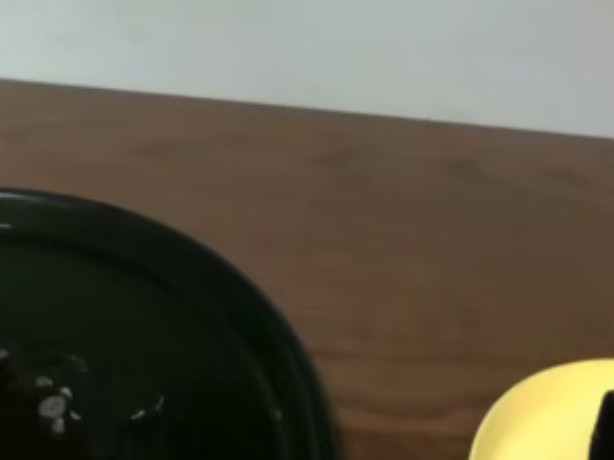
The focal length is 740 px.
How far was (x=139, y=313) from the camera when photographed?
36.6 centimetres

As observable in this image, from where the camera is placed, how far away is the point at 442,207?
1.631 feet

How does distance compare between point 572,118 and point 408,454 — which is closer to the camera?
point 408,454

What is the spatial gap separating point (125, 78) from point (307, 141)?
17.5 centimetres

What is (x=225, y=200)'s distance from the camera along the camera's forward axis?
0.476 metres

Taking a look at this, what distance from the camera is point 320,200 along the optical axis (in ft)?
1.604

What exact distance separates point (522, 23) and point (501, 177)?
5.29 inches

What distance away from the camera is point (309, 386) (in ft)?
1.042

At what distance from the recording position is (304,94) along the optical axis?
0.621 meters

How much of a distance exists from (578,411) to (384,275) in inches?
5.25

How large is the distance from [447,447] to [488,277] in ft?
0.446

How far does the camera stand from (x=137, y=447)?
0.975 ft

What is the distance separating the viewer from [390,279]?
1.390 ft

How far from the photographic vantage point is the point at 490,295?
16.64 inches

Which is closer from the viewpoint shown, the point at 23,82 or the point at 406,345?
the point at 406,345

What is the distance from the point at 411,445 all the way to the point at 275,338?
0.073 metres

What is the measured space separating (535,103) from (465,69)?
0.066 metres

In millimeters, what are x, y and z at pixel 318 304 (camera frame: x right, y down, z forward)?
(4, 39, 396)

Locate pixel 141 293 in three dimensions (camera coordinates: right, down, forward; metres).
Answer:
(-0.087, 0.033, 0.380)

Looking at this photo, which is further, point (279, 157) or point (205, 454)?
point (279, 157)

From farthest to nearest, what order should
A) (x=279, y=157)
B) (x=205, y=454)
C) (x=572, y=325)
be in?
1. (x=279, y=157)
2. (x=572, y=325)
3. (x=205, y=454)

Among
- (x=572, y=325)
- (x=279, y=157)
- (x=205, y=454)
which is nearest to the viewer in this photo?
(x=205, y=454)

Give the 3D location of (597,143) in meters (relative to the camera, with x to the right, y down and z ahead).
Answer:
(0.225, -0.069, 0.611)
